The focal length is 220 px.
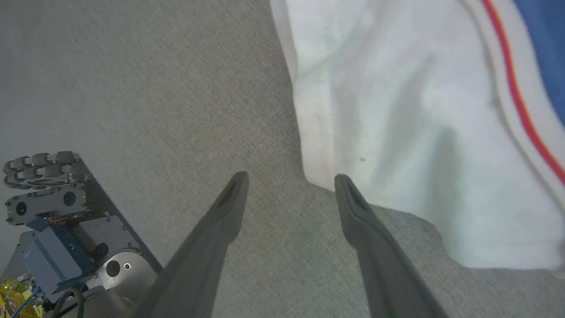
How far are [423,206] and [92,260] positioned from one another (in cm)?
39.4

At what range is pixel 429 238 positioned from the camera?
130 millimetres

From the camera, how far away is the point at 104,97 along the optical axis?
15.7 cm

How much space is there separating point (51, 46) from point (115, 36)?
0.200 ft

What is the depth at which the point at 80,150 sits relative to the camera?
160 mm

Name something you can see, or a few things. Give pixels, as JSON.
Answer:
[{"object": "white short sleeve", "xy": [397, 133]}]

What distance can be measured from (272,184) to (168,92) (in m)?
0.097

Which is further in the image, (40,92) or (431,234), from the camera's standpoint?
(40,92)

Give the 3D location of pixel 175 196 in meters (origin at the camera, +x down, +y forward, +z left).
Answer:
(0.027, 0.152, 0.075)

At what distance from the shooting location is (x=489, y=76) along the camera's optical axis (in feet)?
0.357

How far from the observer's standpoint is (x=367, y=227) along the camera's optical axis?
76 mm

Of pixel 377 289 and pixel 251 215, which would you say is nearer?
pixel 377 289

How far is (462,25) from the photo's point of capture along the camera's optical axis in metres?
0.111

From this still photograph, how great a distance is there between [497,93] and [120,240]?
397mm

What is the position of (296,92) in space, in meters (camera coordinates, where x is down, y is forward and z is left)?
(-0.038, 0.125, -0.009)

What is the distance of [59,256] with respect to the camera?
0.889ft

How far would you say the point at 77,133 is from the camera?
6.33 inches

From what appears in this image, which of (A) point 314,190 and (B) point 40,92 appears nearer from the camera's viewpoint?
(A) point 314,190
